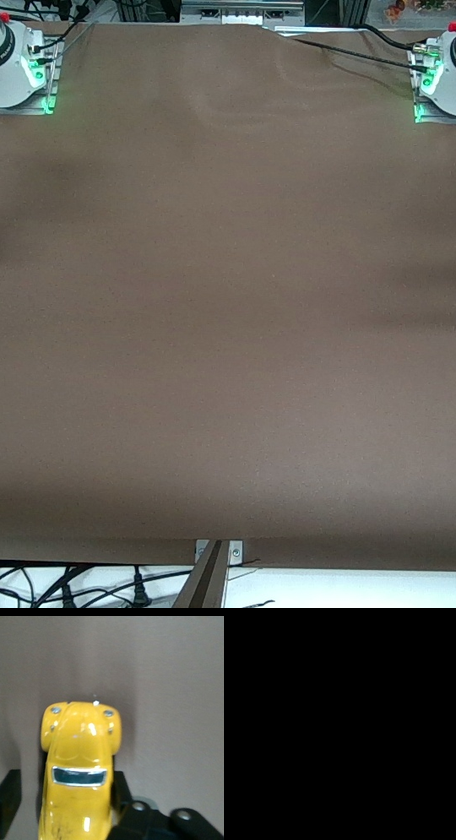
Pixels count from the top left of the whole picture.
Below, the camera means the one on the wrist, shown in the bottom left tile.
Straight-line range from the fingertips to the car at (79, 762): 0.047 m.
